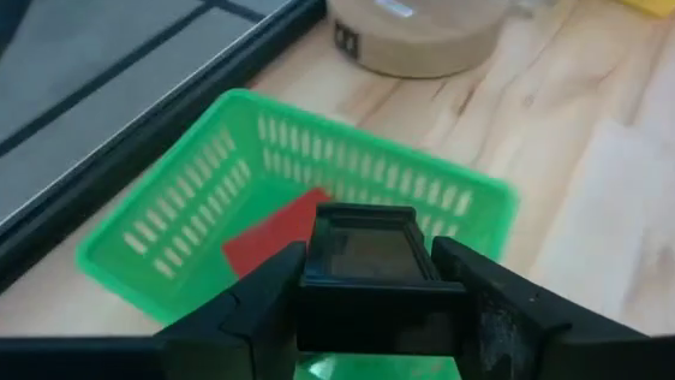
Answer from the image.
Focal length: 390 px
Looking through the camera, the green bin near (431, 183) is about 177 mm away.
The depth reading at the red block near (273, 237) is 199 mm.
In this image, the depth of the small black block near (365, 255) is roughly 97 mm.
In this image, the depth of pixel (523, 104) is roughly 267 mm.
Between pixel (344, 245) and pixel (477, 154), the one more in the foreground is pixel (344, 245).
